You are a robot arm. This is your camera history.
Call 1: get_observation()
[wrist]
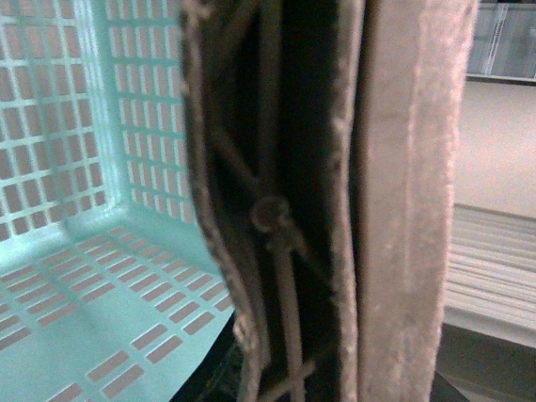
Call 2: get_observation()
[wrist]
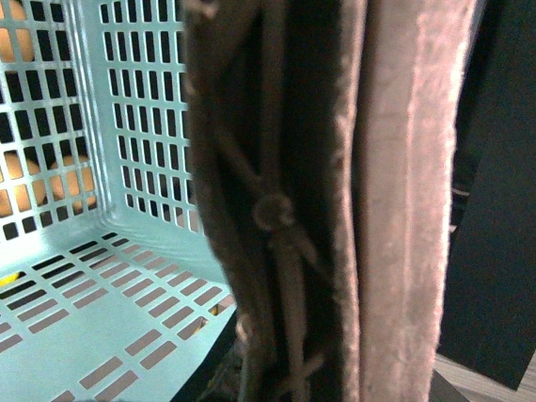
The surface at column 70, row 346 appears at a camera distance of 234 mm.
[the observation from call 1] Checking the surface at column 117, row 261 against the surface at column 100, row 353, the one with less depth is the surface at column 100, row 353.
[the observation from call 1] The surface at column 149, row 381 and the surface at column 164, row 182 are 161 mm apart.
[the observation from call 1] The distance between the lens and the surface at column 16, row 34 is 258 mm.
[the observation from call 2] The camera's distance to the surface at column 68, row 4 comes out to 280 mm.
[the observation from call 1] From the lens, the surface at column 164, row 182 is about 320 mm away.
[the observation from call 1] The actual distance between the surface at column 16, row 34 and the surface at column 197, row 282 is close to 213 mm.
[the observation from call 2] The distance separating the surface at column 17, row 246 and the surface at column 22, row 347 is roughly 96 mm.
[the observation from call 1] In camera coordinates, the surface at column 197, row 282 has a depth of 287 mm.
